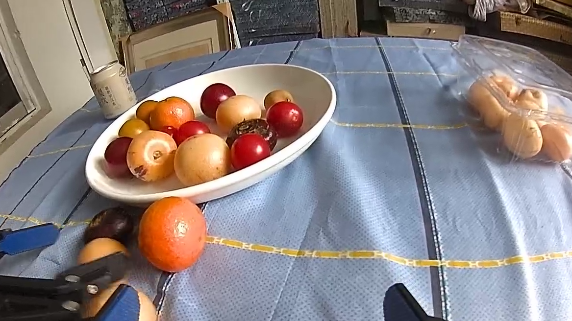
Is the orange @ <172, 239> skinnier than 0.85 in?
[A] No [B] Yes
A
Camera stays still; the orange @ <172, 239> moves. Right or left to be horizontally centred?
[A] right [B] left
A
